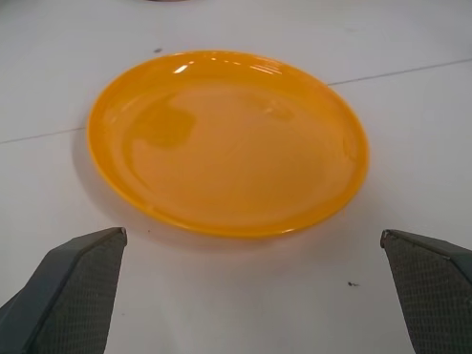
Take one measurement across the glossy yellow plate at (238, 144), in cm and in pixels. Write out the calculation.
Physical span: about 19.6 cm
Opposite edges: (88, 135), (367, 152)
Span in pixels = sqrt((367 - 88)^2 + (152 - 135)^2) = 280 px
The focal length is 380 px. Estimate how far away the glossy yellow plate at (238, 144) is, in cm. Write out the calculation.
Distance from the camera = focal length * physical span / span in pixels = 380 * 19.6 / 280 = 26.6 cm
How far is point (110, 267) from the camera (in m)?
0.090
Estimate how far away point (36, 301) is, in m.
0.064
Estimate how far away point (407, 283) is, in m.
0.090
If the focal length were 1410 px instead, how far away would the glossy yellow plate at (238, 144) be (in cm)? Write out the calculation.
Distance from the camera = focal length * physical span / span in pixels = 1410 * 19.6 / 280 = 98.7 cm
